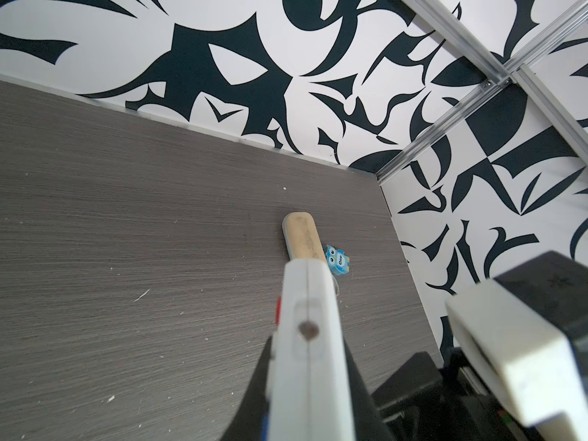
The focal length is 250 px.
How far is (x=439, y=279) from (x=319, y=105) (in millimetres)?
580

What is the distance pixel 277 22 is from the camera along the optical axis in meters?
0.435

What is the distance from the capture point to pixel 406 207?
82.9 centimetres

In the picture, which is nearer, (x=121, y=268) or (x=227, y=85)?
(x=121, y=268)

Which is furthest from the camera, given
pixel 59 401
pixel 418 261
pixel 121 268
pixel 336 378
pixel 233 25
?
pixel 418 261

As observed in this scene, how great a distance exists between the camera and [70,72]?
0.446m

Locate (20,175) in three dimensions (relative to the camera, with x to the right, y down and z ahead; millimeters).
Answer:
(-392, -61, 369)

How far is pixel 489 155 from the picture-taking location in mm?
628

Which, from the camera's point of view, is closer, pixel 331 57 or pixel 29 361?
pixel 29 361

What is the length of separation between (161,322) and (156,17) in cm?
45.3

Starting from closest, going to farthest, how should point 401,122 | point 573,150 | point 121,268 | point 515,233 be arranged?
point 121,268, point 573,150, point 515,233, point 401,122

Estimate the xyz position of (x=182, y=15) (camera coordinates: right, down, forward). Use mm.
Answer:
(-184, -317, 403)

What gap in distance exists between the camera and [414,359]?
0.151 metres

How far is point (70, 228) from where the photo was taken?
0.372 meters

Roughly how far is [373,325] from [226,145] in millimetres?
524

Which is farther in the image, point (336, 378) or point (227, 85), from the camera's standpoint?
point (227, 85)

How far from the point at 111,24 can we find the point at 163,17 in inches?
3.18

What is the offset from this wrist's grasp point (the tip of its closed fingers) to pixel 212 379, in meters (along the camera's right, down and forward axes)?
(-0.123, 0.172, 0.284)

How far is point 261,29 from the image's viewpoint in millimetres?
440

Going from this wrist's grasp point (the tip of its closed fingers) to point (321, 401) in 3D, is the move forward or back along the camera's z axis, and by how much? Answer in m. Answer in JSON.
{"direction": "back", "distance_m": 0.040}

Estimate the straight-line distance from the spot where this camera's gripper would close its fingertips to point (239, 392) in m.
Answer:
0.364

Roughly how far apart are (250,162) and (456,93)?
58.3 cm

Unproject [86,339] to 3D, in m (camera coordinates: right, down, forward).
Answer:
(-0.264, 0.142, 0.332)

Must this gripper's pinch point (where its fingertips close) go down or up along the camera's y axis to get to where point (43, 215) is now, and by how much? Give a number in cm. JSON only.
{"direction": "up", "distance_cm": 5.5}

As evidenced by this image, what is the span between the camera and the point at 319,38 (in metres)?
0.470

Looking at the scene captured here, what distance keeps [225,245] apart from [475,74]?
0.726m

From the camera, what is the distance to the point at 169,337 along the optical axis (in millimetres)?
376
